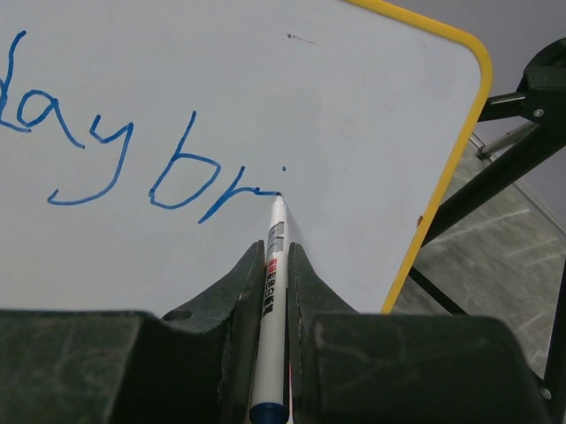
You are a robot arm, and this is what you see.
The whiteboard at (371, 106) sits 19.1 centimetres from the camera.
When point (195, 222) and the white marker at (272, 274) are compared by camera distance, the farther is point (195, 222).
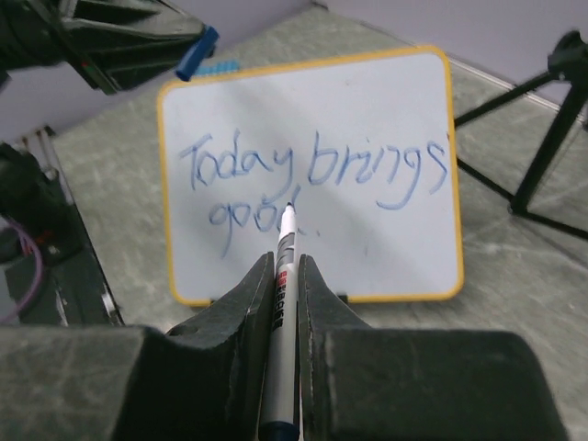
The white marker at (284, 276) sits 13.5 centimetres from the camera.
When point (324, 197) and point (65, 244) are compared by camera distance, the farther is point (65, 244).
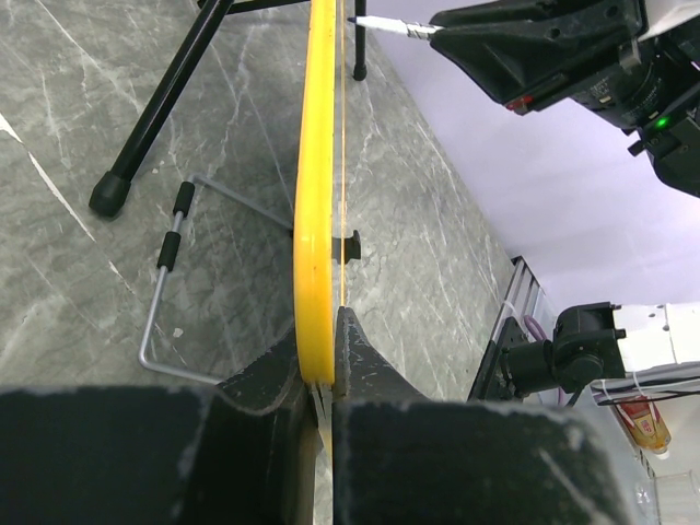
Point (160, 206) sits 30.3 centimetres from the camera.
When point (566, 118) and point (223, 162) are compared by camera distance, the farther is point (566, 118).
